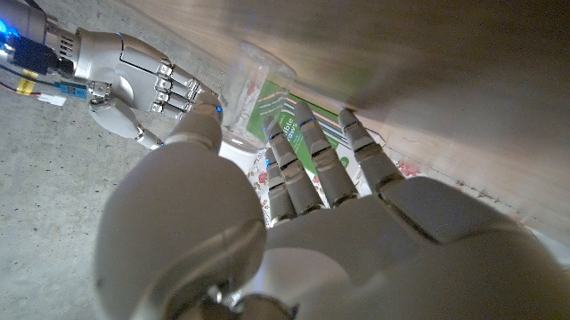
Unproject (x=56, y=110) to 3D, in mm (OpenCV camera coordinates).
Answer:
(-658, -148, 581)

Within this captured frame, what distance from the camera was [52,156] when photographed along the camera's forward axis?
0.618 meters

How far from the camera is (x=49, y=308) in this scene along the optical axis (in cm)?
84.0

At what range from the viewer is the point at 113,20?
23.01 inches

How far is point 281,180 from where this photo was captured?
0.135 m

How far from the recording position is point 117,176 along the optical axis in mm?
793

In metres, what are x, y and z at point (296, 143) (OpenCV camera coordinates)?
(0.023, -0.029, 0.282)

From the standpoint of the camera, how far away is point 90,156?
0.693 metres

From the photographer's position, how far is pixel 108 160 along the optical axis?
74.0 centimetres

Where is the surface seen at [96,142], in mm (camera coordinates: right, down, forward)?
(-639, -73, 688)

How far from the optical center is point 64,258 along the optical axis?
0.790 m

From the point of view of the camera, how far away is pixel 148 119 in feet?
2.495
